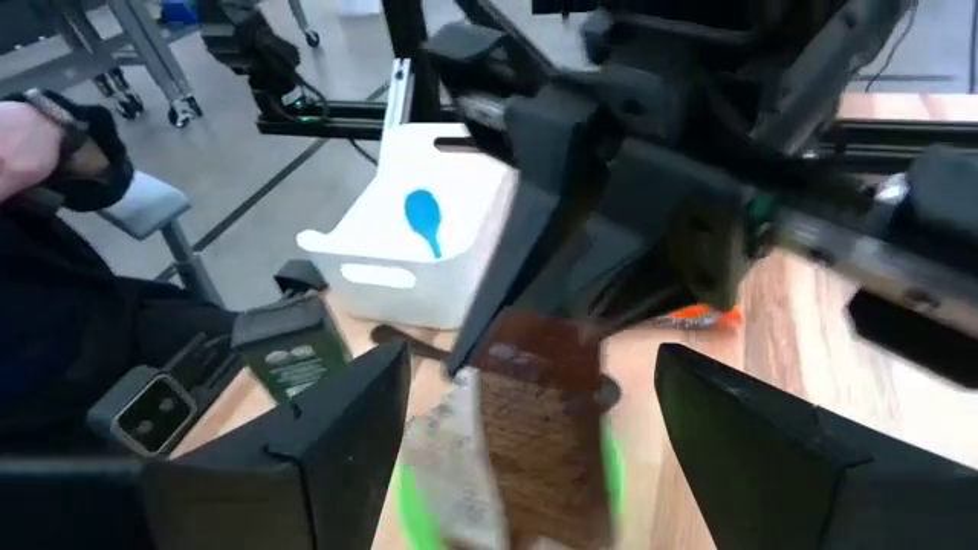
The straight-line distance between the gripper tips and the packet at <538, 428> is 0.8 inches.
